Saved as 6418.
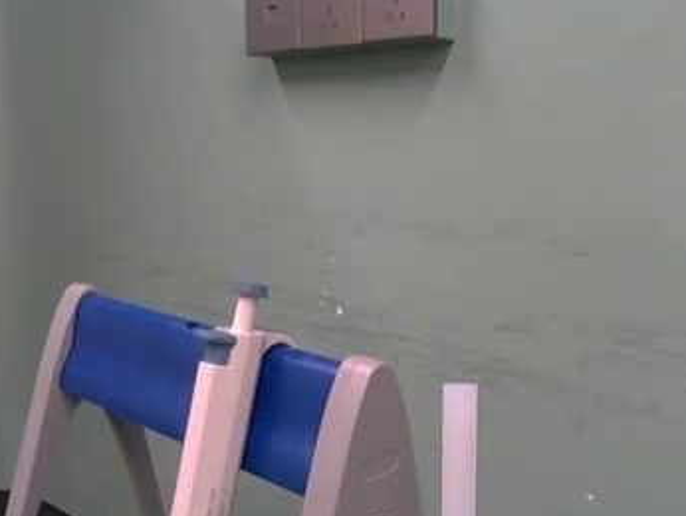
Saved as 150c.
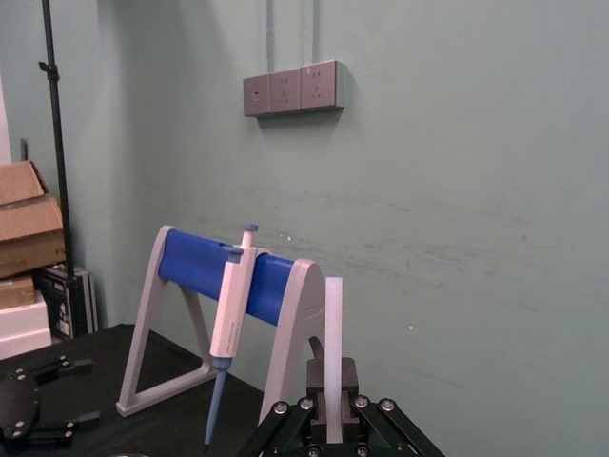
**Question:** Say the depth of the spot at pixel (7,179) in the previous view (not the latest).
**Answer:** 1.364 m

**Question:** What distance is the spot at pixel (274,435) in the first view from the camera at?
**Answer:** 0.406 m

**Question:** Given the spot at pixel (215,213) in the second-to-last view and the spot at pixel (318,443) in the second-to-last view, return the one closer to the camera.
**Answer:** the spot at pixel (318,443) in the second-to-last view

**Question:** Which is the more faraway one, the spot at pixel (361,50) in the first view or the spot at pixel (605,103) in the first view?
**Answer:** the spot at pixel (361,50) in the first view

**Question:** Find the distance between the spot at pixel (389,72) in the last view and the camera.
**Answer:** 0.694 m

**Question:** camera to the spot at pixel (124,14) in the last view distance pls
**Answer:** 1.218 m

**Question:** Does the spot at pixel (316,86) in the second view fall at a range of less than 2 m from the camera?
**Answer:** yes

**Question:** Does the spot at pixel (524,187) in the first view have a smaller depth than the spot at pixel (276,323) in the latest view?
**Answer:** no

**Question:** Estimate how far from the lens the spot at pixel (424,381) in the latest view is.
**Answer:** 0.727 m

